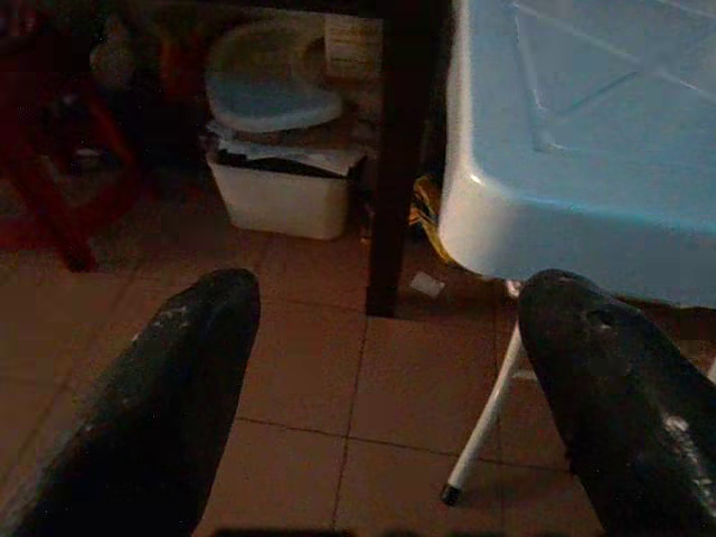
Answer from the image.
In this photo, of the spot at (x=248, y=511) and the spot at (x=545, y=145), the one closer to the camera is the spot at (x=545, y=145).
The spot at (x=530, y=68) lies at roughly 0.23 meters from the camera.
The spot at (x=96, y=74) lies at roughly 1.05 meters from the camera.
In this image, the depth of the spot at (x=491, y=132) is roughly 0.20 meters.
